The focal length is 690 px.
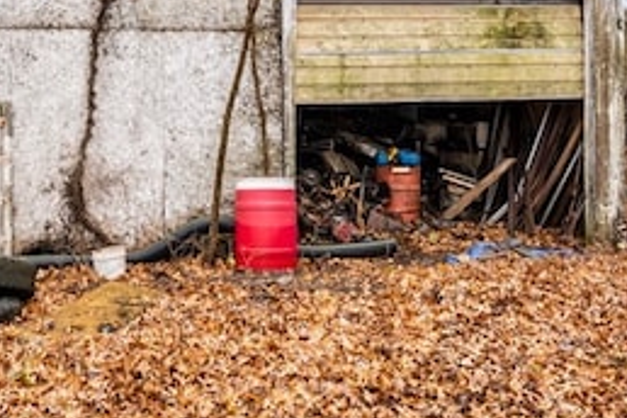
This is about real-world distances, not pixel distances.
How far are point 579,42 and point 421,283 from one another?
13.8ft

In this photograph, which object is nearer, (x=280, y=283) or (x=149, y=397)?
(x=149, y=397)

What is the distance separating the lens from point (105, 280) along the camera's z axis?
7457mm

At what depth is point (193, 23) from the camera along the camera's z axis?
25.8ft

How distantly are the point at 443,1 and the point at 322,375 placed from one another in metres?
5.39

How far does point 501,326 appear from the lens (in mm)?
6283

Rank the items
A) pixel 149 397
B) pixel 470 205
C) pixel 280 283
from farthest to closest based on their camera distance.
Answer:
pixel 470 205 → pixel 280 283 → pixel 149 397

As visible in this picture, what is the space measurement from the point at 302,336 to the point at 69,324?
6.73 ft

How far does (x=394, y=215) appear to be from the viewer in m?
9.92

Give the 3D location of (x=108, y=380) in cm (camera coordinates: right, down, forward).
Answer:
(-153, 123, 522)

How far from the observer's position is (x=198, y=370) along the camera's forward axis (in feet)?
17.7

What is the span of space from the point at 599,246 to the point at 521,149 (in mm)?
1893

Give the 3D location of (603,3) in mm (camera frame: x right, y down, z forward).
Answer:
(3705, -2683, 9037)

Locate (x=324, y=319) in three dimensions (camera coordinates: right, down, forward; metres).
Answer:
(0.06, 0.93, 6.35)

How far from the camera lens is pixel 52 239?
780 centimetres

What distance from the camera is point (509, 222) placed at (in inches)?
404

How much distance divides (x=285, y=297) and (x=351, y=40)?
11.1 ft

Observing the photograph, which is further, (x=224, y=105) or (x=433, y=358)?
(x=224, y=105)

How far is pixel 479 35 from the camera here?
350 inches

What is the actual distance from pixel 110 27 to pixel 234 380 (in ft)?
14.4

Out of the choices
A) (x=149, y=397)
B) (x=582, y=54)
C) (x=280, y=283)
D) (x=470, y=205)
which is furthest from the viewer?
(x=470, y=205)

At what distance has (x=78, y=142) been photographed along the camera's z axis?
770 cm

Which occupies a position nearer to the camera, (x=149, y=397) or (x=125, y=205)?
(x=149, y=397)
